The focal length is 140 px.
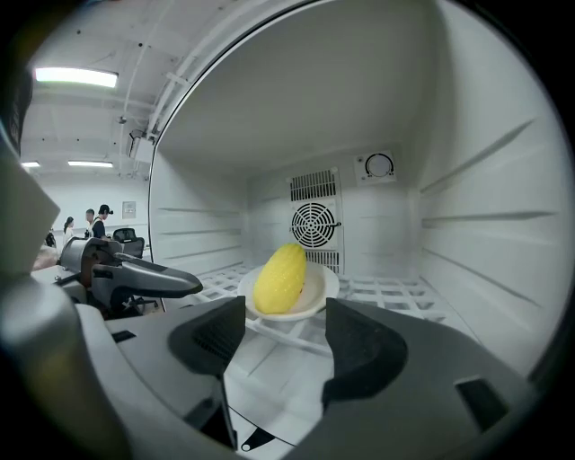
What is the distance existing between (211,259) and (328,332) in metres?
0.240

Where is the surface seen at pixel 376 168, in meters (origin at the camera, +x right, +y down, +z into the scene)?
(0.149, -0.098, 0.181)

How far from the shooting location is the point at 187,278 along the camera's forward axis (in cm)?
10.4

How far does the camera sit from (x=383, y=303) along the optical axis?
11.3 cm

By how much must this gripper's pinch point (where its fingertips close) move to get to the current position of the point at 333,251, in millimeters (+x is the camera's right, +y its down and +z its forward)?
(94, -16, 120)

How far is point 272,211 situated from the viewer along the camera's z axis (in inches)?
11.32

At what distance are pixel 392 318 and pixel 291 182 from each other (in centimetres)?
25.5

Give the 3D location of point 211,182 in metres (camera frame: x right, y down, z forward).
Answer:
(-0.146, -0.095, 0.249)

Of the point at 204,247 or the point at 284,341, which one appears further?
the point at 204,247

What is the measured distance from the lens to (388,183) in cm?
17.5

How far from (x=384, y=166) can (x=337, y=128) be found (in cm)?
9.5

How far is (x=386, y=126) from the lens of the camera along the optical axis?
0.132 meters

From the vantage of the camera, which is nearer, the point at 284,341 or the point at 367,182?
the point at 284,341

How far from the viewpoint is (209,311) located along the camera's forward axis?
0.061 metres

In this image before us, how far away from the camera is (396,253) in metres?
0.175

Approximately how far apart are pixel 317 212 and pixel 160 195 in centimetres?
26.5

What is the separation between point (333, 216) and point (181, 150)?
28.2 centimetres

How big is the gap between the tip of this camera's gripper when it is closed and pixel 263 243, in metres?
0.203

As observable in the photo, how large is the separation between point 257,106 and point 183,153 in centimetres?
15.2

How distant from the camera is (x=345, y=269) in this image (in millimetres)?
218

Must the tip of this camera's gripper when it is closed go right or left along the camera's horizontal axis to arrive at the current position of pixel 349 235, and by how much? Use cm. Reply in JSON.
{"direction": "right", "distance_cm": 11.5}

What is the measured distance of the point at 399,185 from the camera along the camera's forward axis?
6.55 inches

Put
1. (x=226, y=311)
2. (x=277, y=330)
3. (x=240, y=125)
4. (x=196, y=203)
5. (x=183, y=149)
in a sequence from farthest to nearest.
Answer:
(x=196, y=203) > (x=183, y=149) > (x=240, y=125) > (x=277, y=330) > (x=226, y=311)

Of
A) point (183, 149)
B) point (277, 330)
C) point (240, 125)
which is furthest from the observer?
point (183, 149)

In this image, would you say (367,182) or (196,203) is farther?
(196,203)

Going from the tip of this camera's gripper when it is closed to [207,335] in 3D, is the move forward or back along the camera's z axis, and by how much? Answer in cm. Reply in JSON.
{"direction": "back", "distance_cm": 5.7}

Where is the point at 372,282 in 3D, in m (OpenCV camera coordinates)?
(0.128, 0.076, 0.168)
